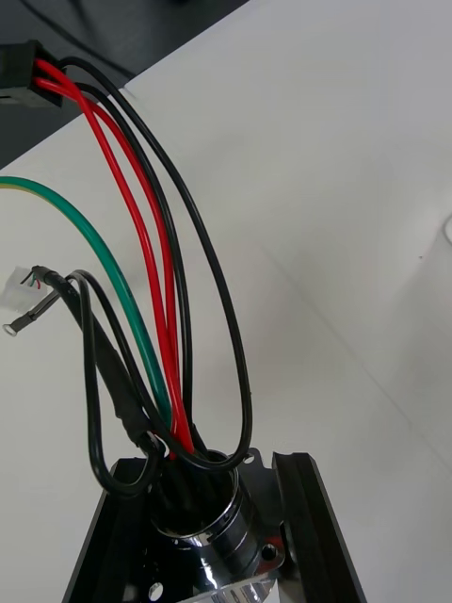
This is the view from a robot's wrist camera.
The distance separating the surface at (48, 408) and the surface at (219, 213) is roughly 18.0cm.
From the lens, the surface at (25, 557) is about 23.1cm away.
The surface at (424, 99) has a depth from the camera of 31.9cm.
